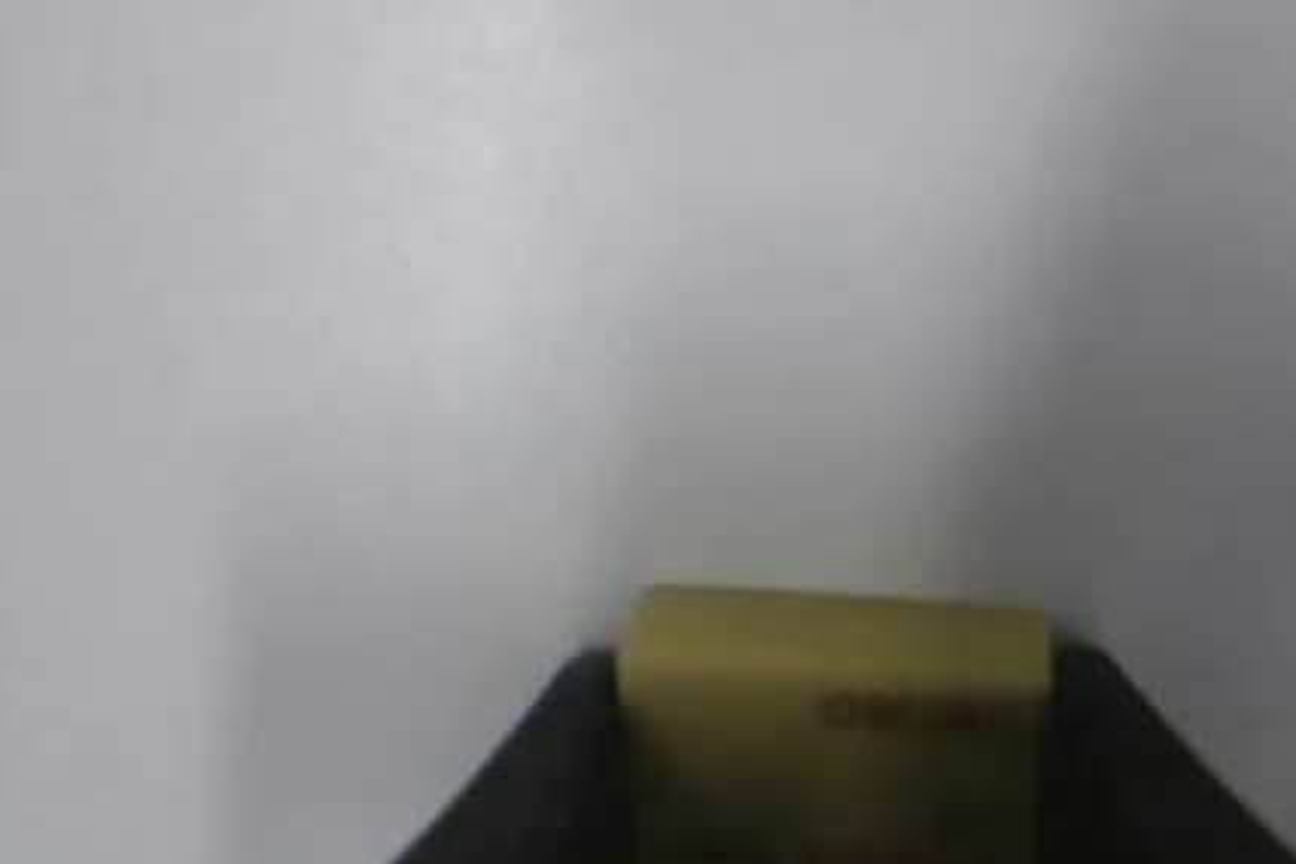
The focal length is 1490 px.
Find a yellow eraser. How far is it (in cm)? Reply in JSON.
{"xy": [832, 746], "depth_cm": 10.4}
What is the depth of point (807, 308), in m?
0.103
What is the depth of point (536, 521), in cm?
11.0
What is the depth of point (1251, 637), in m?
0.112
